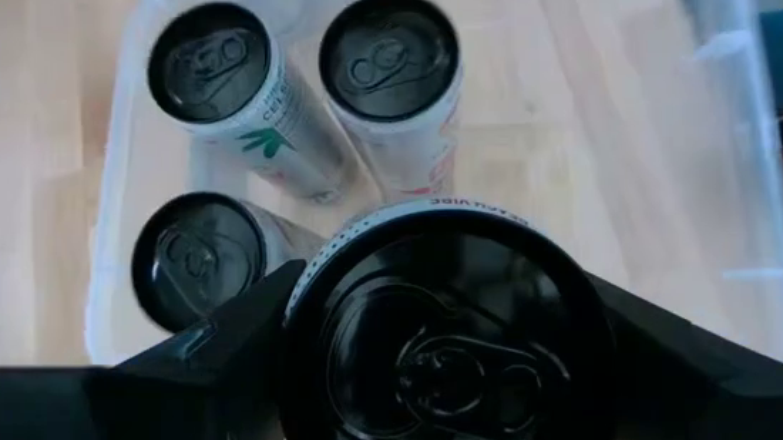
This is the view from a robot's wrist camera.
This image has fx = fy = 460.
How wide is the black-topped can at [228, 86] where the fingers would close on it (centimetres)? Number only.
4.8
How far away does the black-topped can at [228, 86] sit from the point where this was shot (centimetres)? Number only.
19.1
